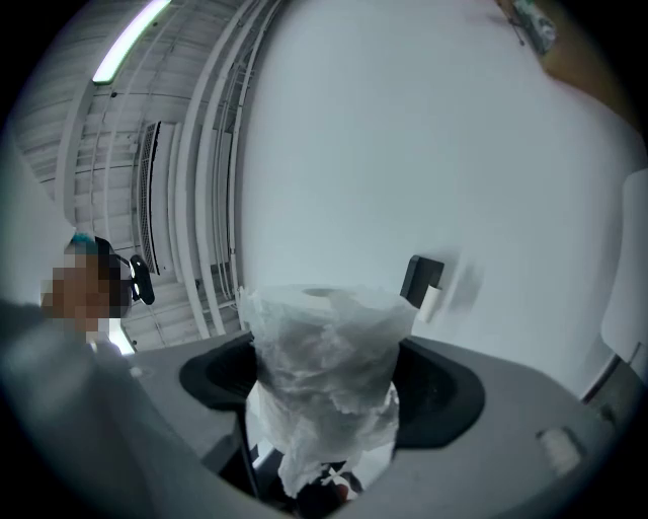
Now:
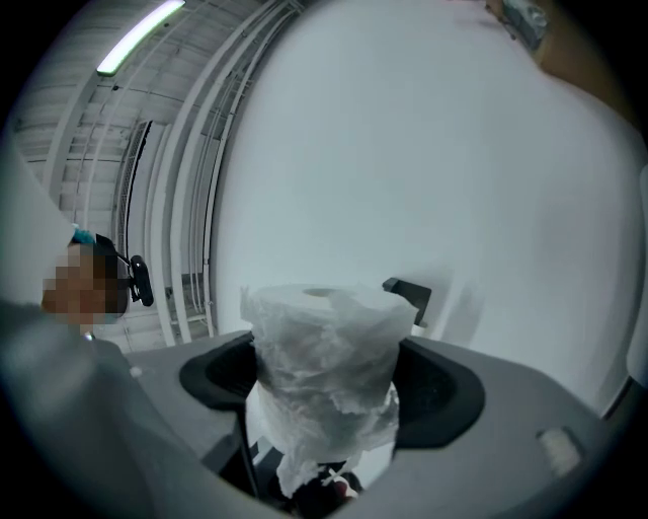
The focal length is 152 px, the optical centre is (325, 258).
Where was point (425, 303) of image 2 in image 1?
[439, 274]
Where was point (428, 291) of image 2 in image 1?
[442, 265]
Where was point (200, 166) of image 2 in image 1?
[216, 161]
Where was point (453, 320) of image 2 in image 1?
[460, 286]
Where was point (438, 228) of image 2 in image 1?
[449, 219]
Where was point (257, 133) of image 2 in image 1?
[275, 126]
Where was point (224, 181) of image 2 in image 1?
[242, 174]
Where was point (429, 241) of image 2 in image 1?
[442, 228]
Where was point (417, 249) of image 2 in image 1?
[433, 234]
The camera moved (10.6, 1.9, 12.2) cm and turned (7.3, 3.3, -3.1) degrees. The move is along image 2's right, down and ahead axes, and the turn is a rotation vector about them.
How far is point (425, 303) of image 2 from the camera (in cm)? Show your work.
Same point in image 1: (439, 274)
Lens distortion: too large to triangulate
Estimated depth ~ 31.8 cm
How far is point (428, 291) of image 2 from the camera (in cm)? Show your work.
Same point in image 1: (442, 265)
Lens distortion: too large to triangulate
Estimated depth ~ 31.8 cm
